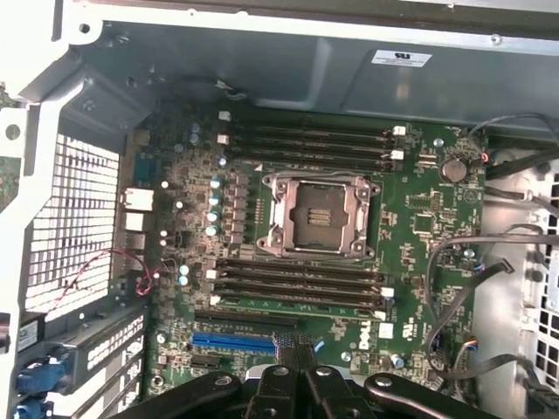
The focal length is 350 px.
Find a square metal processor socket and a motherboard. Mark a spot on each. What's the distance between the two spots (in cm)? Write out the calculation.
Square metal processor socket: at (319, 216), depth ≈ 30.4 cm
Motherboard: at (301, 222), depth ≈ 30.4 cm
Gap across the image ≈ 1.6 cm
Depth gap = 30.4 - 30.4 = 0.0 cm
Distance = √(gap across the image² + depth gap²) = √(1.6² + 0.0²) = 1.6 cm
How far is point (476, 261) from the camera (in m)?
0.302
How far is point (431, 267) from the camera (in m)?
0.297
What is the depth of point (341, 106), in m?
0.291
